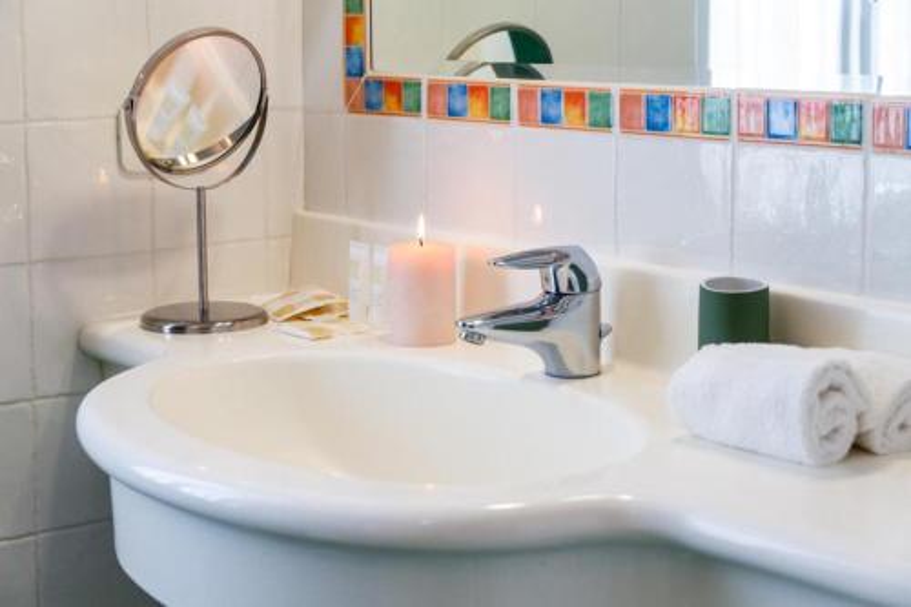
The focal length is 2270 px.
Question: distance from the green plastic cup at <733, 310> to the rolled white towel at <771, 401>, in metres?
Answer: 0.172 m

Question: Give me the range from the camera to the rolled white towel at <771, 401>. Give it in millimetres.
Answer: 1848 mm

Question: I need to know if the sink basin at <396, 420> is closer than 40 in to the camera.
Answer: No

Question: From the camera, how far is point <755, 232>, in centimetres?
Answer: 207.7 cm

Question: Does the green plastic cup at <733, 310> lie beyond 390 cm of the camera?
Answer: No

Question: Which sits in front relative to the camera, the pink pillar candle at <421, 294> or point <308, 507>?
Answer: Point <308, 507>

